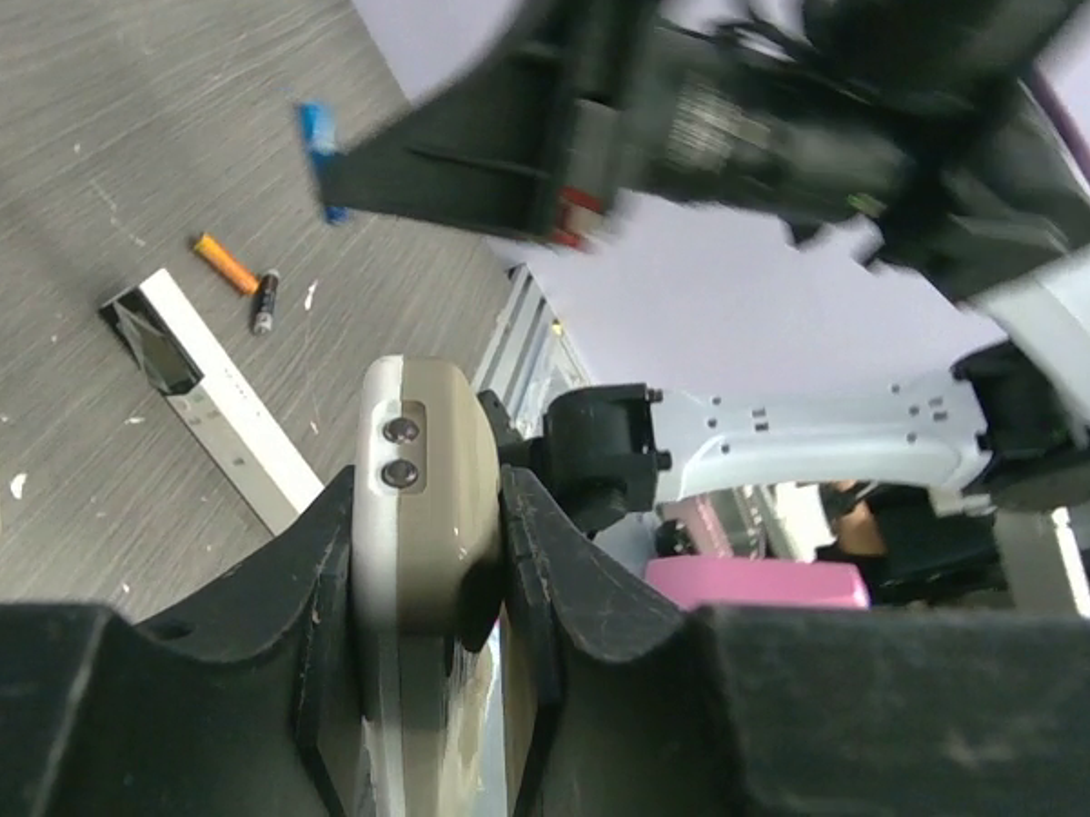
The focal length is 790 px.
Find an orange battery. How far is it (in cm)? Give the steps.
Position in the image: (204, 244)
Endpoints: (196, 237), (255, 291)
Apparent span = √((255 − 196)² + (291 − 237)²) = 80 px
Actual span ≈ 4.3 cm
Depth = focal length × actual span / apparent span = 790 × 4.3 / 80 = 42.5 cm
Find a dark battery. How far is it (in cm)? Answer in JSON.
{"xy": [264, 316], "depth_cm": 44.9}
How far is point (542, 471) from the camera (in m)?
0.54
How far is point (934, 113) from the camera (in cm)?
26.3
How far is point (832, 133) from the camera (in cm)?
27.2
